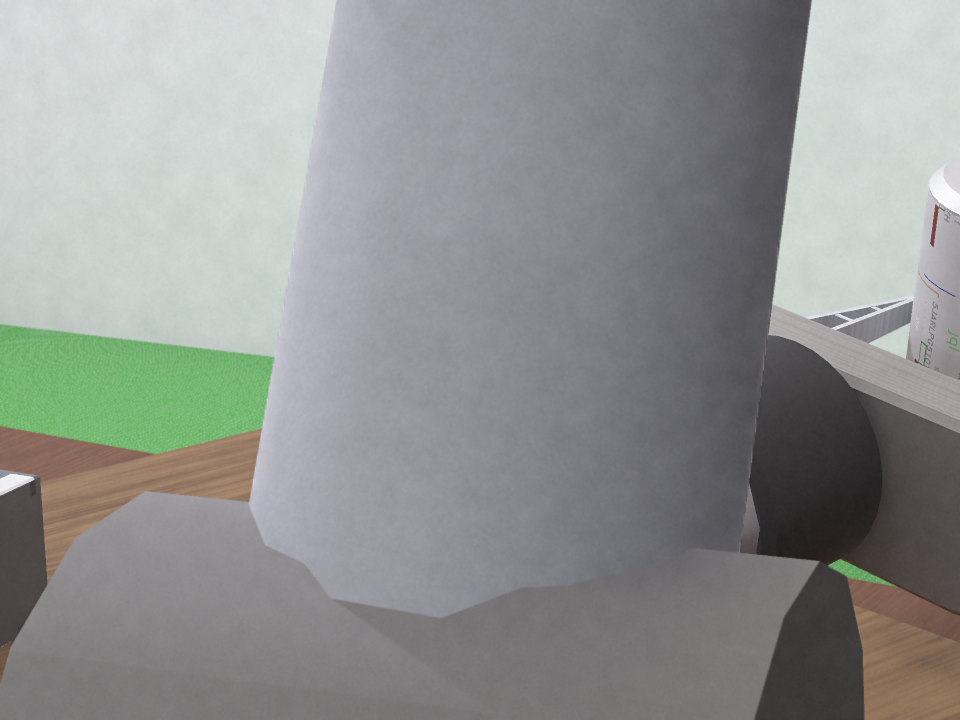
The spot at pixel (69, 207) lies at roughly 431.6 cm from the camera.
The spot at pixel (295, 118) and the spot at pixel (67, 461) differ in depth, and the closer of them is the spot at pixel (67, 461).
The camera is separated from the spot at pixel (565, 168) by 29.6 cm.
Of the spot at pixel (895, 335) and the spot at pixel (534, 259), the shallower in depth is the spot at pixel (534, 259).
The camera's distance to the spot at pixel (402, 167) comes out to 30.0 cm.
The spot at pixel (67, 461) and the spot at pixel (565, 168) are 81.1 cm apart.
A straight line from the spot at pixel (402, 167) to the spot at pixel (895, 335) would be 343.1 cm long.
